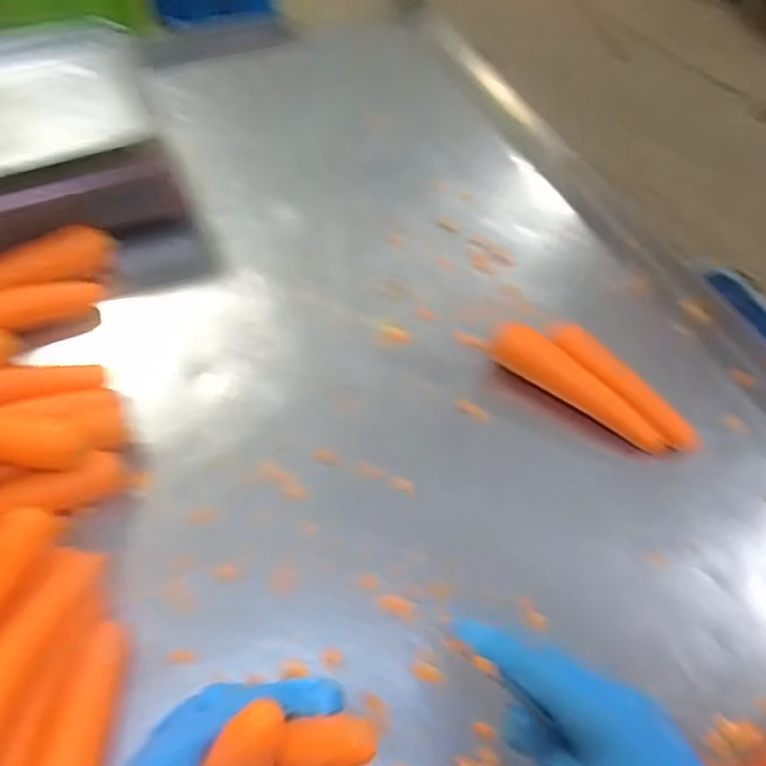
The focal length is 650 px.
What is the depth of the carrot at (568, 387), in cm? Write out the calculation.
Edge pixels: (492, 337), (665, 442)
Actual size ~ 20.8 cm
Apparent size = sqrt((665 - 492)**2 + (442 - 337)**2) = 202 px
Distance from the camera = focal length * actual size / apparent size = 650 * 20.8 / 202 = 66.9 cm
